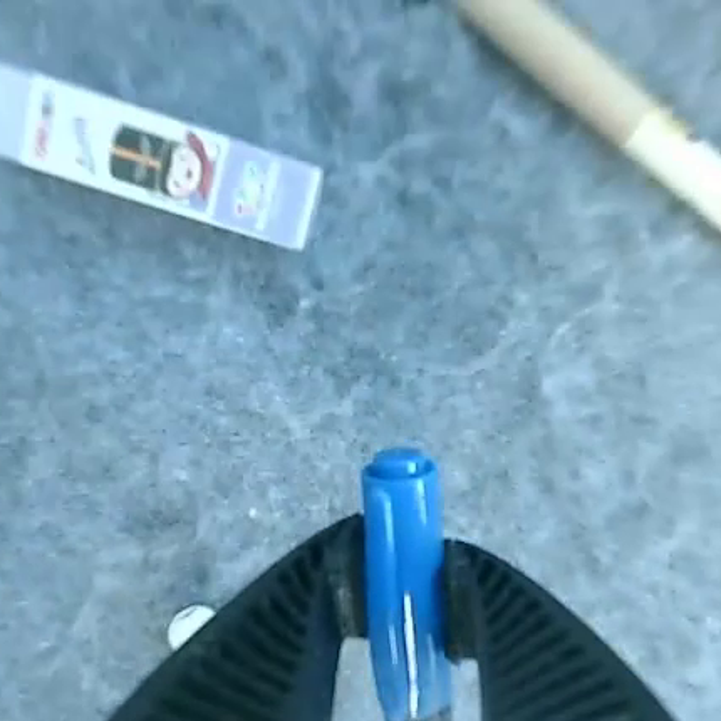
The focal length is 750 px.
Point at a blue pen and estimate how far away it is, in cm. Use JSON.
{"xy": [403, 495], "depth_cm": 11.6}
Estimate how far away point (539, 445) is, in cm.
17.3
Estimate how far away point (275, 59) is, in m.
0.151
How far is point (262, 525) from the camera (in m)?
0.169
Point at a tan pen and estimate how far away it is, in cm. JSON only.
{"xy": [574, 71], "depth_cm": 15.1}
